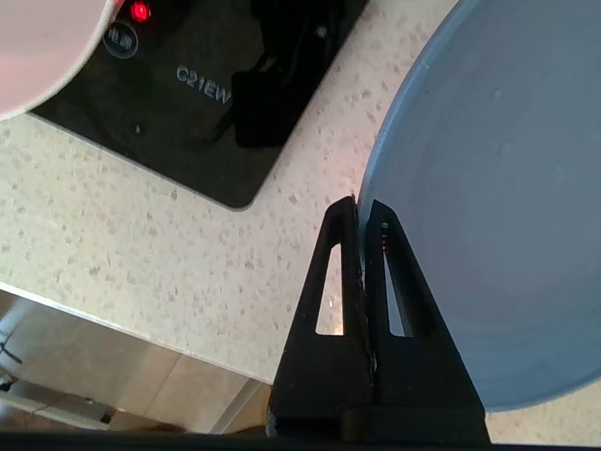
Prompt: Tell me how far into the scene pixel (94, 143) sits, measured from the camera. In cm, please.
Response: Approx. 16.9 cm

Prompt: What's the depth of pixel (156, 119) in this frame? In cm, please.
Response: Approx. 16.3 cm

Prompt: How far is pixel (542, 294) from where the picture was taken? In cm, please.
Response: Approx. 19.3 cm

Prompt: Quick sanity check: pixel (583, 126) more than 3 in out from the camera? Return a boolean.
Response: True

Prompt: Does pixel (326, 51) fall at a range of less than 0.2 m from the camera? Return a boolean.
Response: True

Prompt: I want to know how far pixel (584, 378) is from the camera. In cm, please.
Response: Approx. 19.6 cm

